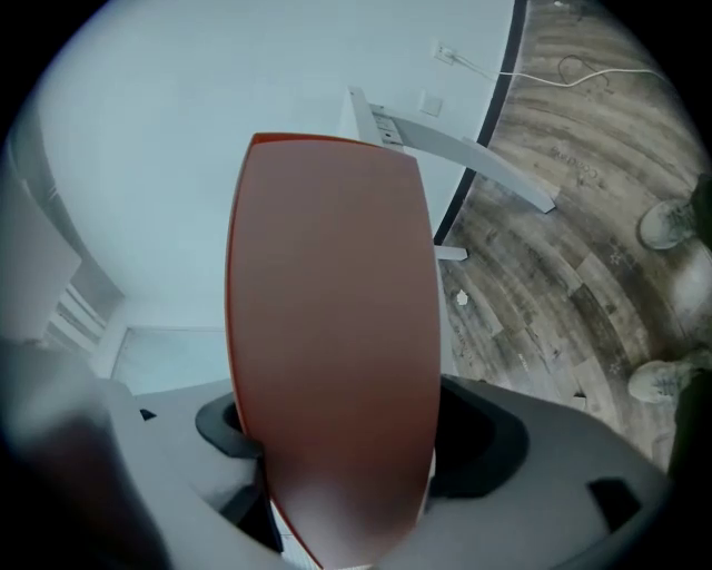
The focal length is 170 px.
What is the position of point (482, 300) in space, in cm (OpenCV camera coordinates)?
(60.8, 6.3, 69.1)

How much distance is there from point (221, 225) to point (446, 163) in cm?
110.5

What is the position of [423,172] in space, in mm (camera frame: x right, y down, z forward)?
(305, -520, 639)

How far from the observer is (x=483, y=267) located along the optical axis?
666mm

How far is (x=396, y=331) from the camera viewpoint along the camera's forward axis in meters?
0.073

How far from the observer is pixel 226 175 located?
1.657ft

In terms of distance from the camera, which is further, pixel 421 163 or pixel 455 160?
pixel 421 163

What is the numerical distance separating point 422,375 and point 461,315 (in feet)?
3.205

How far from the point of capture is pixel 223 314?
0.902 m

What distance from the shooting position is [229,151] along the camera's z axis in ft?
1.445

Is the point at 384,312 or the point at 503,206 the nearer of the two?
the point at 384,312

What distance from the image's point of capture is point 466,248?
756 millimetres

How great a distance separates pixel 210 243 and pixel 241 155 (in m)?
0.496

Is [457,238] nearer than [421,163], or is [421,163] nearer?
[421,163]

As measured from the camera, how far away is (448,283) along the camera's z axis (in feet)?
2.981

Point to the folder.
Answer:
[335, 322]

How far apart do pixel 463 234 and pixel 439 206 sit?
0.193 meters

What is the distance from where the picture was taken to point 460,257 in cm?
76.3
